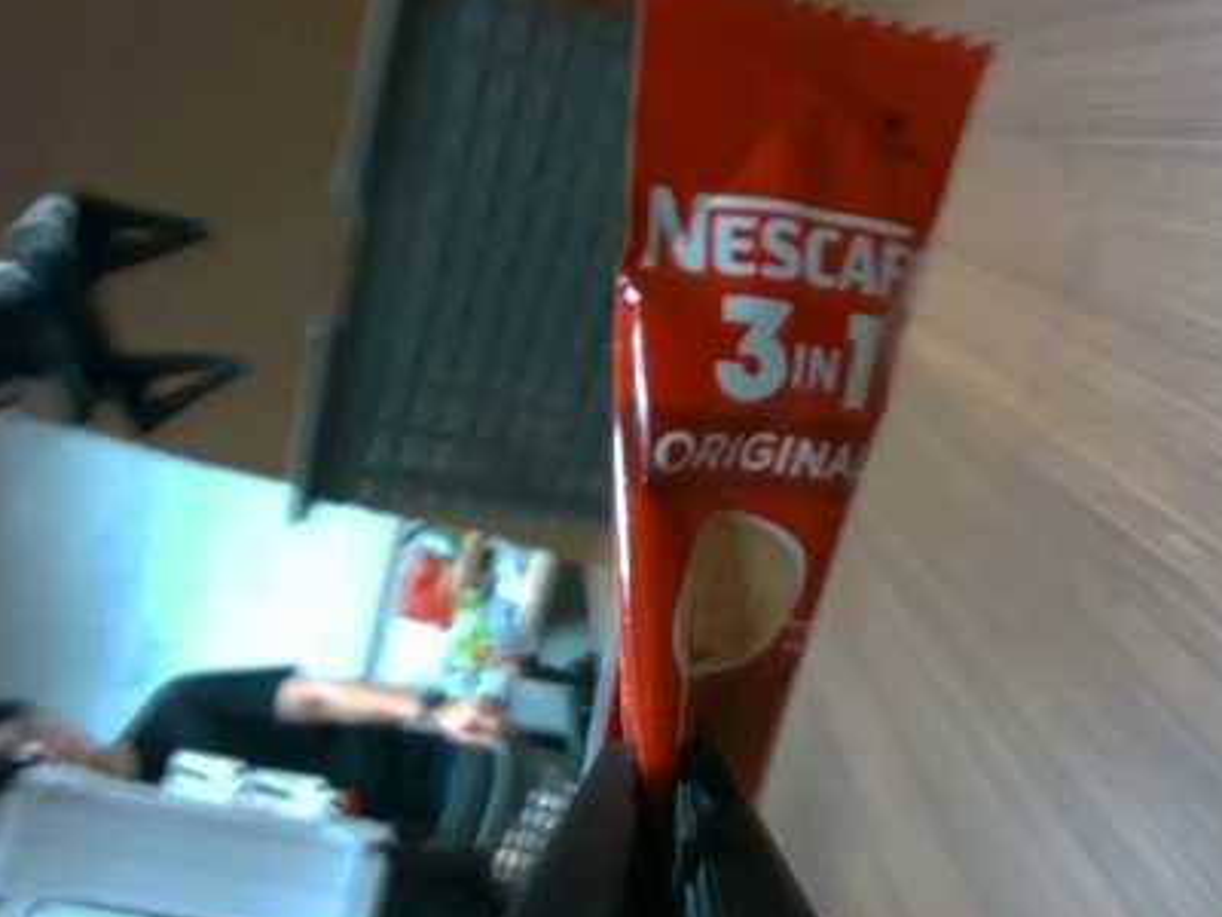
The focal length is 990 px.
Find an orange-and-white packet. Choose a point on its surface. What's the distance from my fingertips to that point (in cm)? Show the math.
Where the fingertips would meet: at (660, 786), depth ≈ 9.5 cm
Orange-and-white packet: at (798, 99), depth ≈ 8.0 cm
Forward = object depth - fingertip depth = 8.0 - 9.5 = -1.5 cm
Right of the fingertips ≈ 1.1 cm
Down from the fingertips ≈ -6.1 cm
Distance = √(forward² + right² + down²) = √((-1.5)² + 1.1² + (-6.1)²) = 6.4 cm
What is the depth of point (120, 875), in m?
0.480
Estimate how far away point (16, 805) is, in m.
0.477
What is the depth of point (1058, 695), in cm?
28.7
